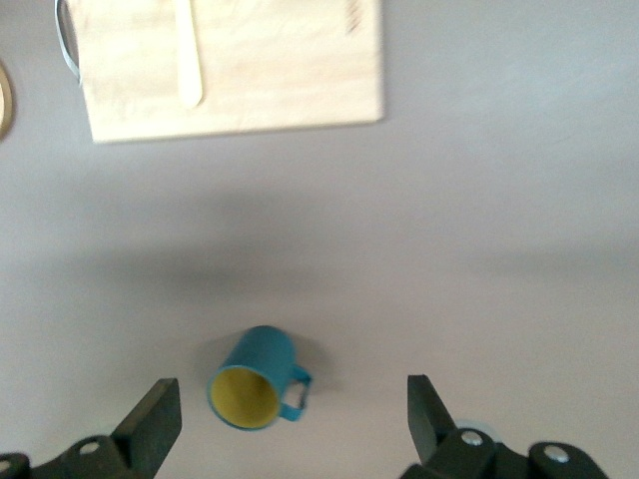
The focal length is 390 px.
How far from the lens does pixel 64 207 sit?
47.7 cm

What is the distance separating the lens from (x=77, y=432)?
57.3 centimetres

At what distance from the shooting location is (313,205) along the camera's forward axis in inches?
17.29

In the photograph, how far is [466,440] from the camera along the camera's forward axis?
0.10 m

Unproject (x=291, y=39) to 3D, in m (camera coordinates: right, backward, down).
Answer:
(-0.031, -0.381, -0.200)

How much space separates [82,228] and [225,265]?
18.9 centimetres

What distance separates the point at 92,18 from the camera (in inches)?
15.81

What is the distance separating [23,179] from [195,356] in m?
0.31

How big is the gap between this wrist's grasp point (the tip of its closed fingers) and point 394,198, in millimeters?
296

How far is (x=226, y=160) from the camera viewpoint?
1.434 feet

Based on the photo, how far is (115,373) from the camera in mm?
534

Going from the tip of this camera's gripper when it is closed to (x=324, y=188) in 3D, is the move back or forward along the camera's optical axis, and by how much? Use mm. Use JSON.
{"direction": "forward", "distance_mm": 268}

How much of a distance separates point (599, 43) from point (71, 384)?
2.494 feet

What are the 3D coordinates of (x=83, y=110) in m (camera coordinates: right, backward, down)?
(-0.274, -0.439, -0.150)

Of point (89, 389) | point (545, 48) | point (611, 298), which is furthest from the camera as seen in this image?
point (89, 389)

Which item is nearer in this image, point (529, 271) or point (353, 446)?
point (529, 271)

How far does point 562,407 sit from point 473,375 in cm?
11.2

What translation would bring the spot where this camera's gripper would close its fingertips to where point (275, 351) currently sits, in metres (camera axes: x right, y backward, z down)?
(-0.041, -0.265, 0.063)

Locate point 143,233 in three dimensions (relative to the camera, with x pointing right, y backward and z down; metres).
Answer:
(-0.220, -0.473, -0.010)

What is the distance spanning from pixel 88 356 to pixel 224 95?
1.328 feet

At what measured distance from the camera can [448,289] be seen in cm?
44.3

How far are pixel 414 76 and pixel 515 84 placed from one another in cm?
9.9

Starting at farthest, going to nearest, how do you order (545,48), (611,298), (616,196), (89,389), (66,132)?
1. (89,389)
2. (66,132)
3. (611,298)
4. (616,196)
5. (545,48)

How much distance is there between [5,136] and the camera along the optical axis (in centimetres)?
46.1

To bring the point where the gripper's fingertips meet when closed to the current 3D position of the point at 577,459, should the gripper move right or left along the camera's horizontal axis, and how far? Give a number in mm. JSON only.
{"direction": "right", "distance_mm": 72}

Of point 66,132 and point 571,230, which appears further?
point 66,132
